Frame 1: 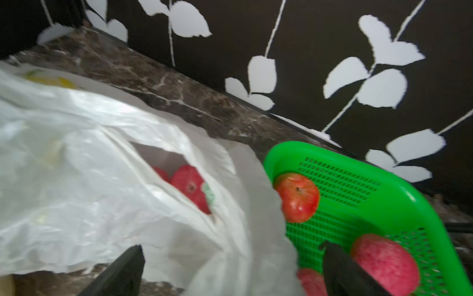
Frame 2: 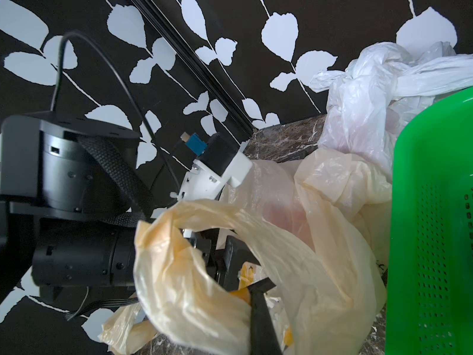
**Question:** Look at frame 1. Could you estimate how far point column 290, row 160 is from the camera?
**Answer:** About 31.4 cm.

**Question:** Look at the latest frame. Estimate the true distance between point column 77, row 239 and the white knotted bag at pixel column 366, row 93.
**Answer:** Around 34.5 cm.

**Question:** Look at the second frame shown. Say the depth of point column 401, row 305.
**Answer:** Estimated at 14.2 cm.

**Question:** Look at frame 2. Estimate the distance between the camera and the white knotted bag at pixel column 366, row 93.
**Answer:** Around 25.6 cm.

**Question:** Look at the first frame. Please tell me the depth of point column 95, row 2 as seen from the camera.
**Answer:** Roughly 48.6 cm from the viewpoint.

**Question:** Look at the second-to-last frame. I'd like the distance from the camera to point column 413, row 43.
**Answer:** That's 32.1 cm.

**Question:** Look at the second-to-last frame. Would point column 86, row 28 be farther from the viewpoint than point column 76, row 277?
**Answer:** yep

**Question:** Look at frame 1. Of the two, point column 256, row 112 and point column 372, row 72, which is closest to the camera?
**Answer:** Looks like point column 372, row 72.

